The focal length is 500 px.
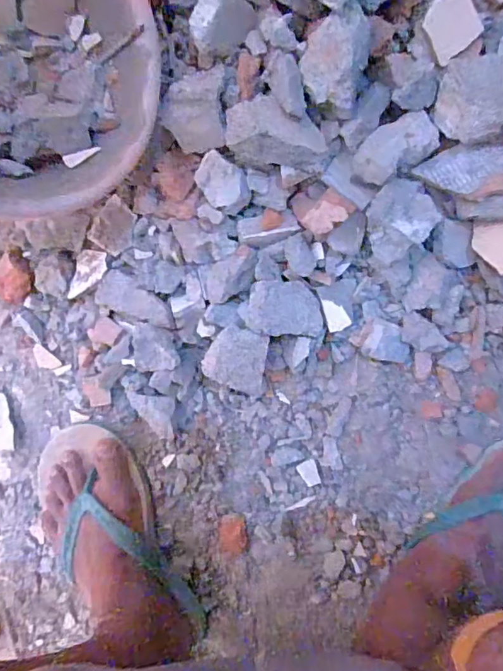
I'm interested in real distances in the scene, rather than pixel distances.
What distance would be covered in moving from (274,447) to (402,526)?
0.148m

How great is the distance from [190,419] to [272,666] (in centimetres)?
26.5

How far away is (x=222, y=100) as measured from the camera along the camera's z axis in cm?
40.4

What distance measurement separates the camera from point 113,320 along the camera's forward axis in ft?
1.691

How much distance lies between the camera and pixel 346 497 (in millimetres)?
519

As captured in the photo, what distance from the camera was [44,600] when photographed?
0.576m

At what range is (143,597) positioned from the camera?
19.71 inches

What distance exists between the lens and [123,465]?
1.708 feet

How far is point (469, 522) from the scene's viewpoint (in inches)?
18.46

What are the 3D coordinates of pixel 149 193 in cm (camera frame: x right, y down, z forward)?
(-9.9, -13.8, 48.5)

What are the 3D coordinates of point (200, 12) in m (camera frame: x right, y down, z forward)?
(-0.040, -0.251, 0.380)

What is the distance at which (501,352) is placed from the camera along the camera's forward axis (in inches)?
18.56

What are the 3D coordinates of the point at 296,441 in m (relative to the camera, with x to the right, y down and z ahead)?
(0.046, 0.108, 0.519)

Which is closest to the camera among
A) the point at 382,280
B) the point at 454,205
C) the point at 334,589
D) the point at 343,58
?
the point at 343,58

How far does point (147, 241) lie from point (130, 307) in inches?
2.69

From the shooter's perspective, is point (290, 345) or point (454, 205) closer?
point (454, 205)

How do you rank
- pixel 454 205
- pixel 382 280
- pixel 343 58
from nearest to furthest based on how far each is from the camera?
pixel 343 58 < pixel 454 205 < pixel 382 280

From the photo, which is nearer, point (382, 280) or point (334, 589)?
point (382, 280)

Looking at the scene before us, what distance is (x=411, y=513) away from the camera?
503 millimetres

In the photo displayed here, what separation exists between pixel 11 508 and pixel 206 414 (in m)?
0.245

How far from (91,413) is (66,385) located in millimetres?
41

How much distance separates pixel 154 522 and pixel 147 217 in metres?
0.311
